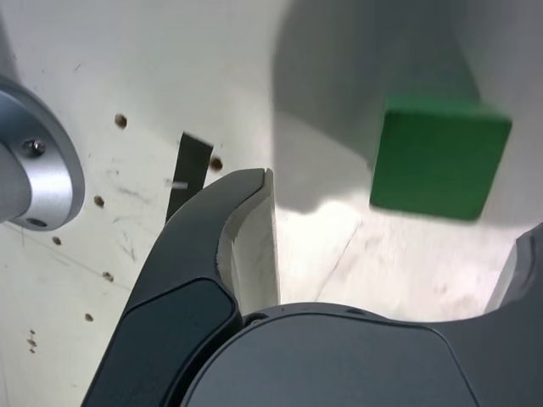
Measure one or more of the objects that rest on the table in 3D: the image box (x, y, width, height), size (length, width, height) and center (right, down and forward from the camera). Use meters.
- green cube: [370, 97, 142, 123], [0.041, 0.040, 0.040], [0.066, -0.022, 0.138] m

